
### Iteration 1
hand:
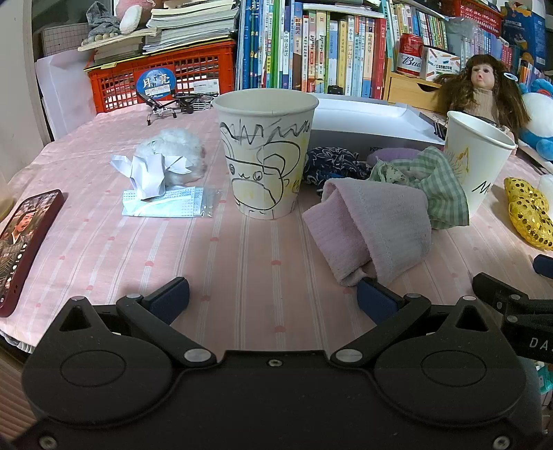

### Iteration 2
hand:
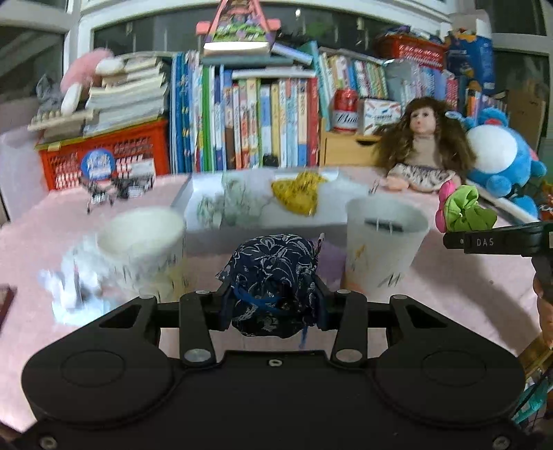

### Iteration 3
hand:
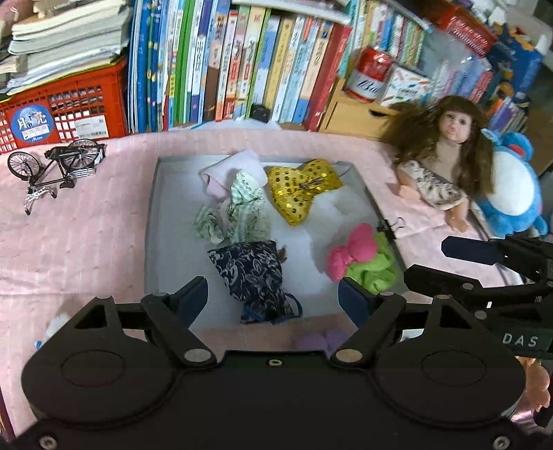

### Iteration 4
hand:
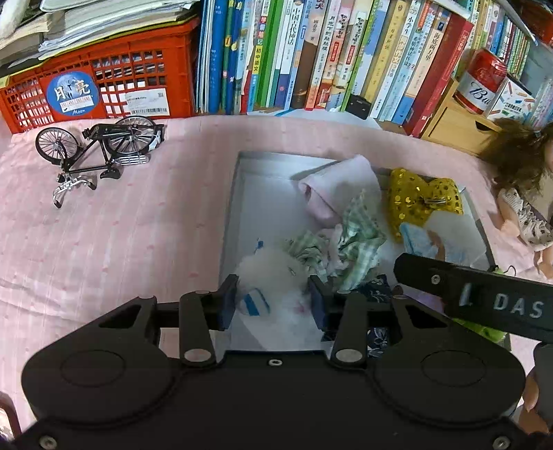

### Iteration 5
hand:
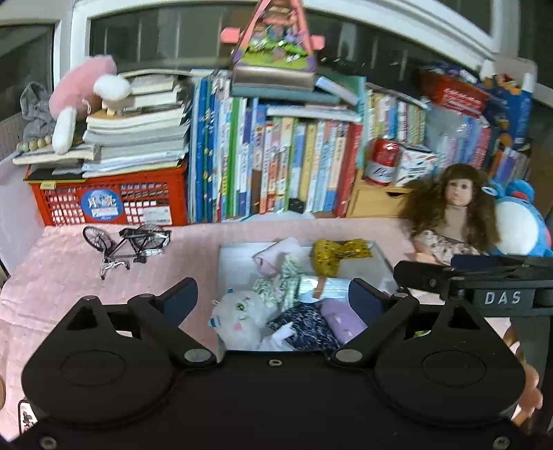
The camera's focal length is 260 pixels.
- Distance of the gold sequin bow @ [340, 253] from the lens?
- I'd estimate 43.9 cm.
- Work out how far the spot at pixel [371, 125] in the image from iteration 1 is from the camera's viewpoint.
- That's 39.0 cm.
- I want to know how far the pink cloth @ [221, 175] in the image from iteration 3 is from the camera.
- Somewhere near 31.4 cm.
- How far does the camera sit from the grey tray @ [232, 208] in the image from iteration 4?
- 22.2 cm, roughly.
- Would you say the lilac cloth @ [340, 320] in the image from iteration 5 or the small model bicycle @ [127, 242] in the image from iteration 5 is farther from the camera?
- The small model bicycle, it's more distant.
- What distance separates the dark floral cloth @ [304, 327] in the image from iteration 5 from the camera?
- About 30.9 cm from the camera.
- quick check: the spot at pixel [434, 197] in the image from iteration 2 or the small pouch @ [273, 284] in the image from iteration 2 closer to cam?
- It looks like the small pouch @ [273, 284] in the image from iteration 2 is nearer.
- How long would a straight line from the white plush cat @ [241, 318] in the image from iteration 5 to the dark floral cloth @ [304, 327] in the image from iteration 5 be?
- That's roughly 8.1 cm.
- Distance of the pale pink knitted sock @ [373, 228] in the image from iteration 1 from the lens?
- Roughly 14.7 cm.
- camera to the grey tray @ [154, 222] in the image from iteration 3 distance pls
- That's 27.2 cm.
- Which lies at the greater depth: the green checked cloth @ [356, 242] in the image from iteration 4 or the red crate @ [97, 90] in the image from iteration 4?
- The red crate is the more distant one.
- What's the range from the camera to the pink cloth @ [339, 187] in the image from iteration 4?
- About 23.2 cm.
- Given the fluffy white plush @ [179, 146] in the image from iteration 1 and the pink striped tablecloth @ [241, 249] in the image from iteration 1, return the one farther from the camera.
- It would be the fluffy white plush.
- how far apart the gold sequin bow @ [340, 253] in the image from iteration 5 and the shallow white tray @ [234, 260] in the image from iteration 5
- approx 18.5 cm
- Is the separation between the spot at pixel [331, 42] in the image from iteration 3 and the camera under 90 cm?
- Yes.
